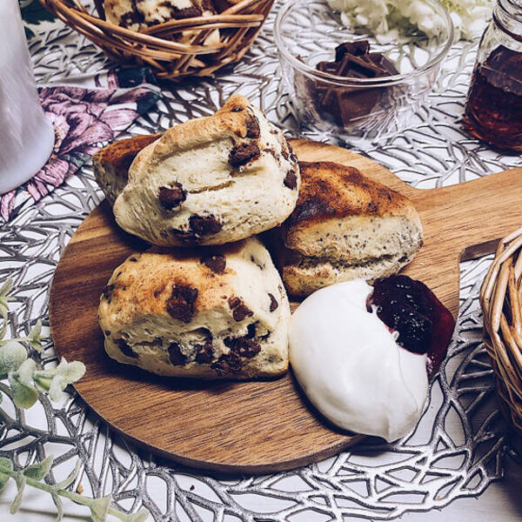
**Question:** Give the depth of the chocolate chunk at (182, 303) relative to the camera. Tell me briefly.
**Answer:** The camera sees the chocolate chunk at (182, 303) at a depth of 38.8 cm.

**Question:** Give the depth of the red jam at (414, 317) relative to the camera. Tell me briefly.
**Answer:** The camera sees the red jam at (414, 317) at a depth of 40.5 cm.

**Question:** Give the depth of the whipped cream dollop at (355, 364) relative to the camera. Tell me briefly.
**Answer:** The camera sees the whipped cream dollop at (355, 364) at a depth of 39.1 cm.

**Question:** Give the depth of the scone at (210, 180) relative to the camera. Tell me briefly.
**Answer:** The camera sees the scone at (210, 180) at a depth of 39.6 cm.

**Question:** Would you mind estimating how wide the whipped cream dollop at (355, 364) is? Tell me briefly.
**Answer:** Edge to edge, the whipped cream dollop at (355, 364) spans 4.5 cm.

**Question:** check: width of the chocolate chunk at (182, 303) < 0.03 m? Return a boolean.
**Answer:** true

